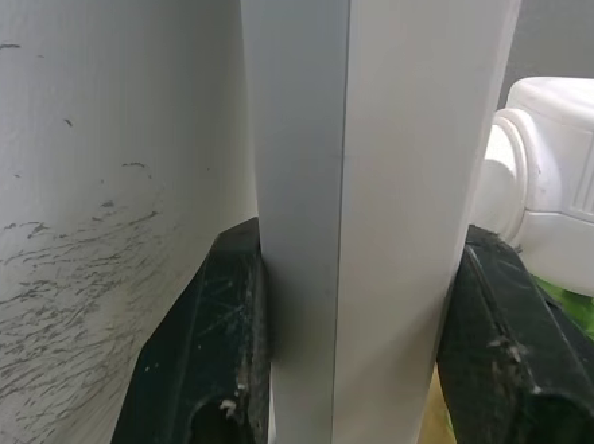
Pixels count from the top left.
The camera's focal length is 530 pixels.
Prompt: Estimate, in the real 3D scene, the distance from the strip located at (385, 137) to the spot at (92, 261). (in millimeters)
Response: 65 millimetres

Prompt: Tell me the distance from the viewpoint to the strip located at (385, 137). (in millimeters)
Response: 61 millimetres

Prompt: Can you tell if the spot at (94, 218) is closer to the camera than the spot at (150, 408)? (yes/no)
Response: no

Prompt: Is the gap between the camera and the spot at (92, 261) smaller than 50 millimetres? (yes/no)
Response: no

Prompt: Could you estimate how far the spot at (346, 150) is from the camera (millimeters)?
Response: 62 millimetres

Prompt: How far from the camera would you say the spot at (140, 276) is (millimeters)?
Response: 115 millimetres

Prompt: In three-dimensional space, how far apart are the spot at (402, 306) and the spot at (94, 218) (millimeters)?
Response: 57 millimetres

